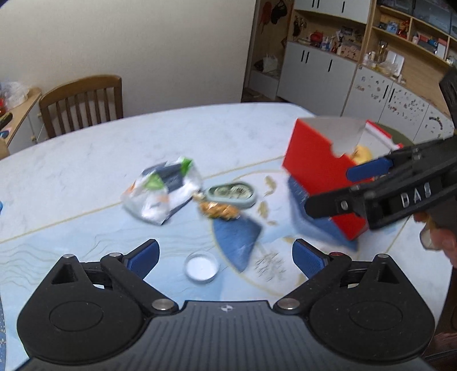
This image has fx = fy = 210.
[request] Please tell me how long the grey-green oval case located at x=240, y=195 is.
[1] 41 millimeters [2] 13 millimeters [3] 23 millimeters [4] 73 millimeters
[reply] 4
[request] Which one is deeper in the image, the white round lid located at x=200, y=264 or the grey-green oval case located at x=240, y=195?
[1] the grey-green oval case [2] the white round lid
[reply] 1
